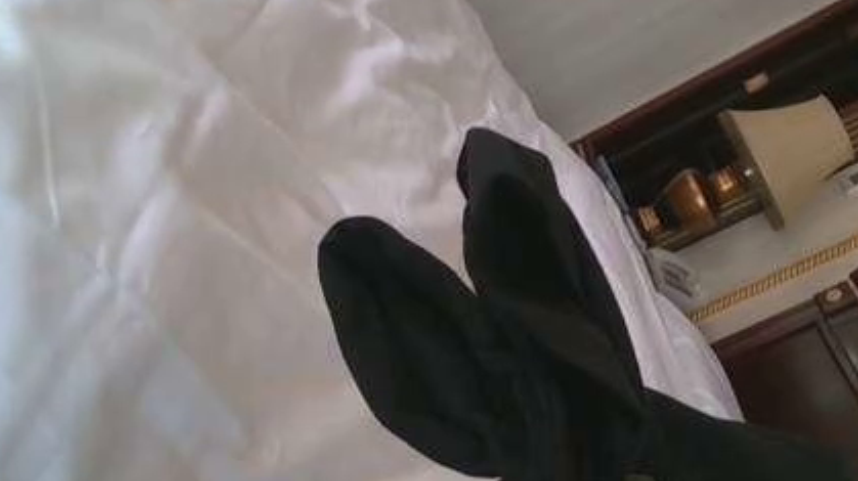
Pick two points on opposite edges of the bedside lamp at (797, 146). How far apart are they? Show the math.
Physical span ≈ 32.5 cm
Endpoints: (746, 172), (843, 124)
Span in the image = √((843 − 746)² + (172 − 124)²) = 108 px
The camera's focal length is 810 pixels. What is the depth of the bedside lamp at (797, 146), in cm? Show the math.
Distance from the camera = focal length × physical span ÷ span in the image = 810 × 32.5 ÷ 108 = 243.8 cm
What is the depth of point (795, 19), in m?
3.542
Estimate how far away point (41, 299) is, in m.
0.275
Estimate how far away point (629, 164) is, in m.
3.723
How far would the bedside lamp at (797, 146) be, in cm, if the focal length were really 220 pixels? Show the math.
Distance from the camera = focal length × physical span ÷ span in the image = 220 × 32.5 ÷ 108 = 66.2 cm
